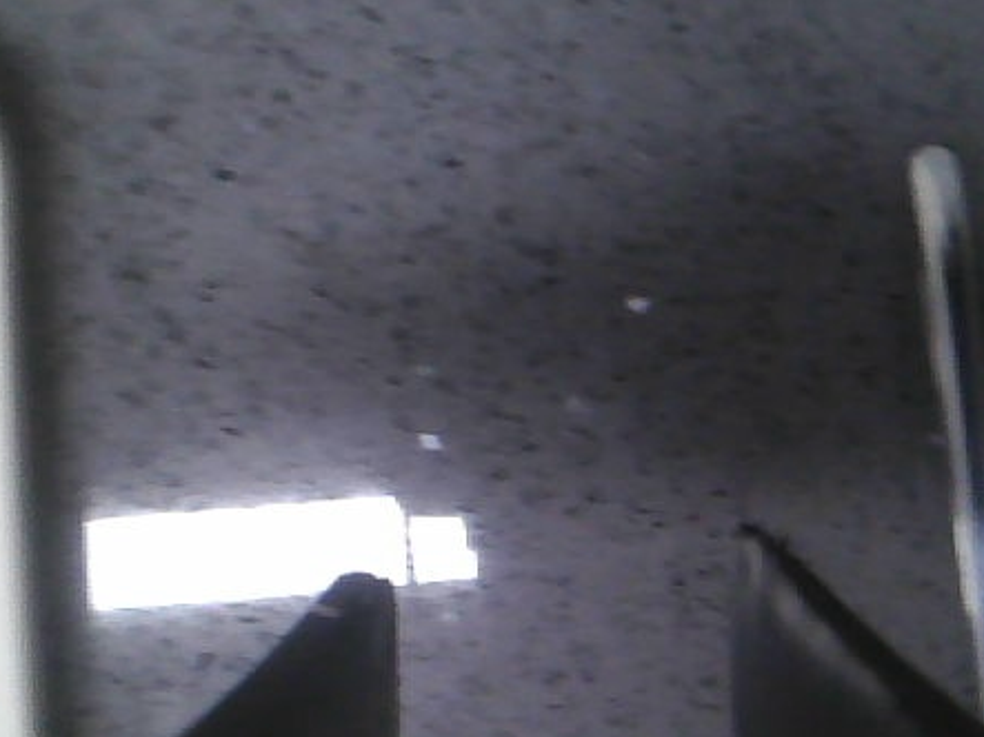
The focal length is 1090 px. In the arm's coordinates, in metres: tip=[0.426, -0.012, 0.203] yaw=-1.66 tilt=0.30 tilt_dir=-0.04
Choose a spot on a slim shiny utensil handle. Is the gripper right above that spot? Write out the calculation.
Slim shiny utensil handle: pixel (940, 205)
Where the gripper would land: (580, 491)
Gap right in the picture ≈ 0.067 m
Gap up in the picture ≈ 0.051 m
Picture right, in the arm's axes = (cos(yaw), sin(yaw)) = (cos(-1.66), sin(-1.66)) = (-0.089, -0.996)
Picture up, in the arm's axes = (-sin(yaw), cos(yaw)) = (0.996, -0.089)
Move = gap right · picture right + gap up · picture up = 0.067 · (-0.089, -0.996) + 0.051 · (0.996, -0.089) = (0.045, -0.071) m
Target = tip + move = (0.426, -0.012) + (0.045, -0.071) = (0.471, -0.083) m
Distance to move = √(0.045² + (-0.071)²) = 0.084 m
Lined up (within 0.02 m)? 0.084 ≥ 0.02, so no
